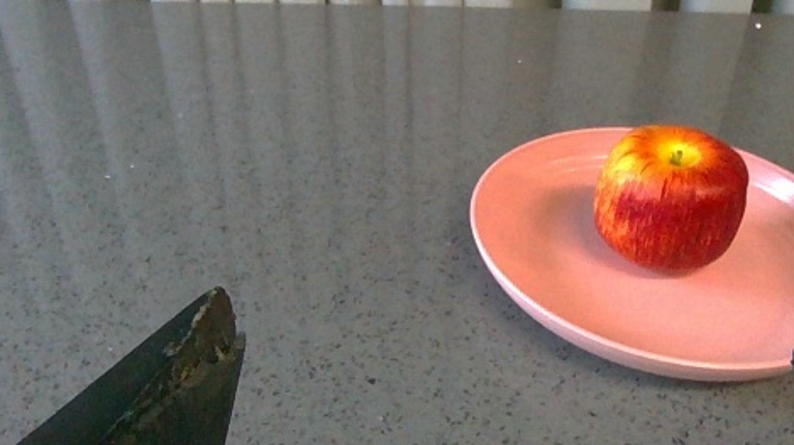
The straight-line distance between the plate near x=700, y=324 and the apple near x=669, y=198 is 61 millimeters.
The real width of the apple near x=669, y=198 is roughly 68 millimeters.
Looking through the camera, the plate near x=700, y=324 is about 310 millimeters away.
